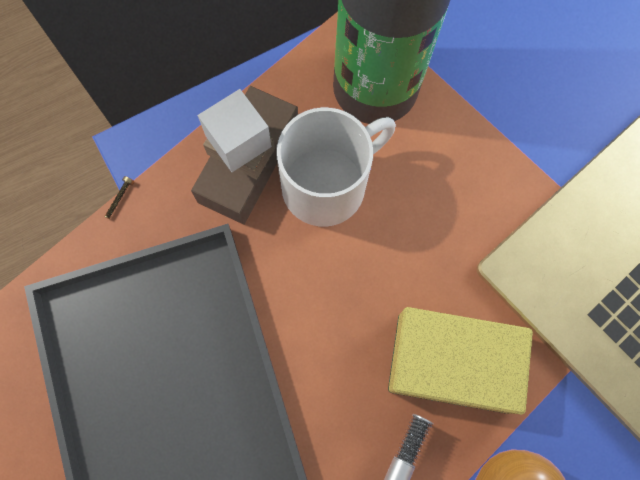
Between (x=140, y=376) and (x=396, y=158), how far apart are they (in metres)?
0.32

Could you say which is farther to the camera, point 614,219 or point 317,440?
point 614,219

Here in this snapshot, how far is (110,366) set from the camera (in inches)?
22.50

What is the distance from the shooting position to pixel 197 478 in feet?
1.80

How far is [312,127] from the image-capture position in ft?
1.88

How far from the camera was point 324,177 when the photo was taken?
0.62 meters

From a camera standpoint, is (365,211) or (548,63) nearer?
(365,211)

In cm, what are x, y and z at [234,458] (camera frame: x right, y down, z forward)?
(-7.4, 19.0, 55.3)

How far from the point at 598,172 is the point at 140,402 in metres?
0.48

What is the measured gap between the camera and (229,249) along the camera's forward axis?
22.92 inches

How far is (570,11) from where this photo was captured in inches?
26.61

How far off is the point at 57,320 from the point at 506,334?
402 millimetres

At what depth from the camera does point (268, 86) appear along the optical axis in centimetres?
64.8

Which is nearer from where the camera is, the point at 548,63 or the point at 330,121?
the point at 330,121

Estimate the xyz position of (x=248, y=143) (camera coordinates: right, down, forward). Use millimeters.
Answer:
(-59, -80, 527)

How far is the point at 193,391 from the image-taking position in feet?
1.86

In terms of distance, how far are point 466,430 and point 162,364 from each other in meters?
0.28
